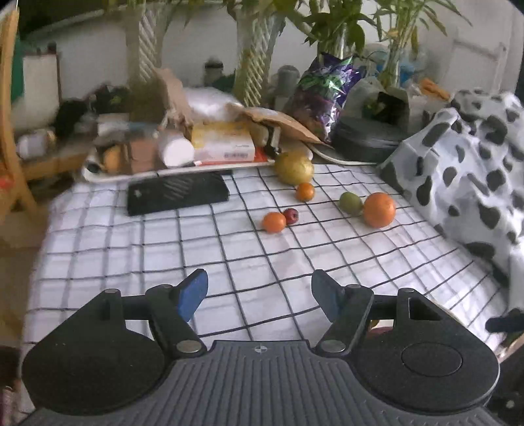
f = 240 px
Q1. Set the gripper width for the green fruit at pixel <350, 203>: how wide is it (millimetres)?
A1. 38 mm

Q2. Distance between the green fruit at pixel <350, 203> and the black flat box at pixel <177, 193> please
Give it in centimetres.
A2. 25.6 cm

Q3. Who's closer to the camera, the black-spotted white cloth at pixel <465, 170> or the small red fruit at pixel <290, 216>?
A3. the small red fruit

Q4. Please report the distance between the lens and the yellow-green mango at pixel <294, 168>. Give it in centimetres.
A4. 36.6 cm

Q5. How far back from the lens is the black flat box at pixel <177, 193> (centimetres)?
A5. 32.9 cm

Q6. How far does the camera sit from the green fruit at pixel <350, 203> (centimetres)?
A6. 35.2 cm

